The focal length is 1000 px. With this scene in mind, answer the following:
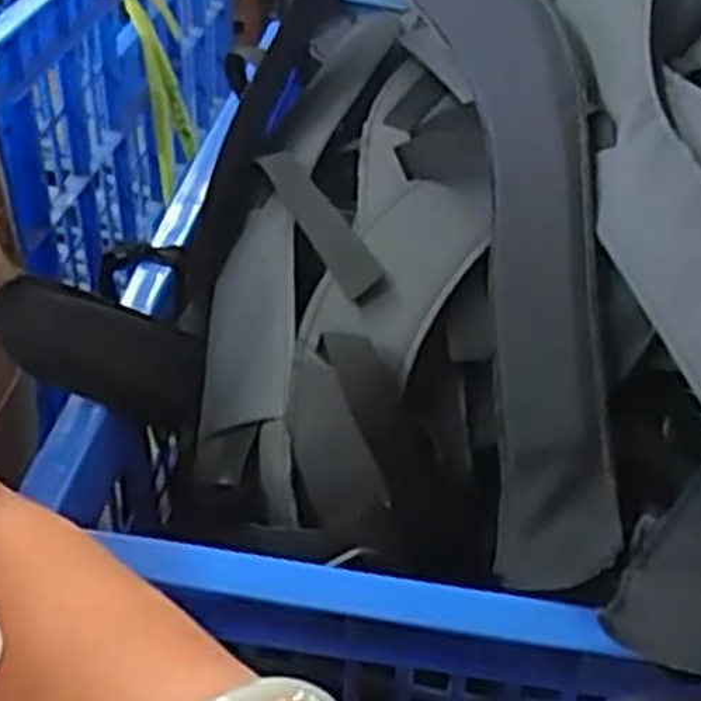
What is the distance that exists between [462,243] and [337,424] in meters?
0.128

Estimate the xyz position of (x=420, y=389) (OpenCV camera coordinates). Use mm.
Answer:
(41, 21, 574)

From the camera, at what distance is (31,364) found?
564 millimetres

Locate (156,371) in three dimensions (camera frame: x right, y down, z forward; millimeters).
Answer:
(-113, 10, 620)

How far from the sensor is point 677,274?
51.1 centimetres

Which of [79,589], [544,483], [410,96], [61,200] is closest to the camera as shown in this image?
[79,589]

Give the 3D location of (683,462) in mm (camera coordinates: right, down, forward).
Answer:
(186, 62, 551)

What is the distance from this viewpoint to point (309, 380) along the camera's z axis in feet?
1.896

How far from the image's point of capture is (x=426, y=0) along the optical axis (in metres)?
0.669

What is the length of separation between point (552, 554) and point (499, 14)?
0.335m

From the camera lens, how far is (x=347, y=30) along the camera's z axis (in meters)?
0.841

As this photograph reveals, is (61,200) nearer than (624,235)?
No

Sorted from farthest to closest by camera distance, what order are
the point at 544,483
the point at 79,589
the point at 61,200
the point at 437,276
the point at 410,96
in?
the point at 61,200 > the point at 410,96 > the point at 437,276 > the point at 544,483 > the point at 79,589

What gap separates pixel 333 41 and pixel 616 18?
0.308 metres

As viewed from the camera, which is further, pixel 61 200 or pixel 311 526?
pixel 61 200

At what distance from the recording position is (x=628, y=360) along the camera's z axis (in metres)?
0.541

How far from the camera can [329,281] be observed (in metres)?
0.593

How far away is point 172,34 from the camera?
1.072 m

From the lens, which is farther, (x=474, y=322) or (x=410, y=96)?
(x=410, y=96)

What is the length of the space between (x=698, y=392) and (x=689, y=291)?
0.182ft

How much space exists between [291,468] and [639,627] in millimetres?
226

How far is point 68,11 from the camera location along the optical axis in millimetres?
878

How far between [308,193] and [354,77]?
18.7 centimetres
